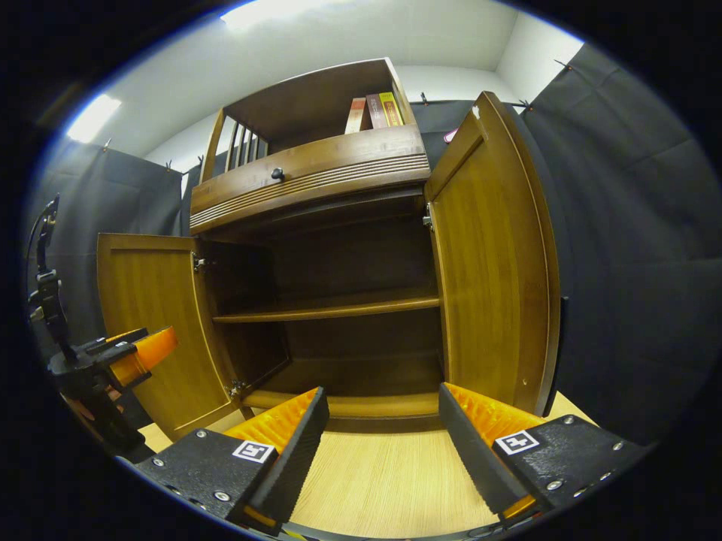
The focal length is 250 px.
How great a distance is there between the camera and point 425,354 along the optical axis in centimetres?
78.2

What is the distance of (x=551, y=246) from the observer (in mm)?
104

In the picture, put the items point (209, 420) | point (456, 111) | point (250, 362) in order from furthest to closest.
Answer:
point (456, 111) → point (250, 362) → point (209, 420)

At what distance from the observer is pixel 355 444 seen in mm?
438

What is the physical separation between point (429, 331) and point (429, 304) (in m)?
0.413

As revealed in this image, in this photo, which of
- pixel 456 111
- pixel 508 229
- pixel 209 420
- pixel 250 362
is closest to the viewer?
pixel 508 229

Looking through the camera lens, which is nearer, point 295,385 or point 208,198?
point 208,198

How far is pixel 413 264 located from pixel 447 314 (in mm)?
428

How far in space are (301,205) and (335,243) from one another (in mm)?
393

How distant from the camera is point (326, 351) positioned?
33.70 inches

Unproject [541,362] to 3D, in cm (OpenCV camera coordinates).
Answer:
(11.3, 6.5, 10.8)

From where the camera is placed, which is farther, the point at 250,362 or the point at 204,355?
the point at 250,362

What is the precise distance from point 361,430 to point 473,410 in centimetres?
56.4

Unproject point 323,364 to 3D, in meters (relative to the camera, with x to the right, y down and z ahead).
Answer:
(-0.140, 0.393, 0.817)

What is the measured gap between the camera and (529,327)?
128 millimetres

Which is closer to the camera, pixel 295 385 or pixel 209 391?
pixel 209 391

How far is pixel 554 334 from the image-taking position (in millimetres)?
104

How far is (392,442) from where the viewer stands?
16.95 inches

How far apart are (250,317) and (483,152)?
545 millimetres

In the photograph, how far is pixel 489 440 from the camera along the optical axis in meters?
0.067

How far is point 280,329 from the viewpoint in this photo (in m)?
0.851

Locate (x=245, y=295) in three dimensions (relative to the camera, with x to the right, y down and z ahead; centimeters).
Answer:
(-35.8, 8.6, 68.1)

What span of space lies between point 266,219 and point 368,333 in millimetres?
564
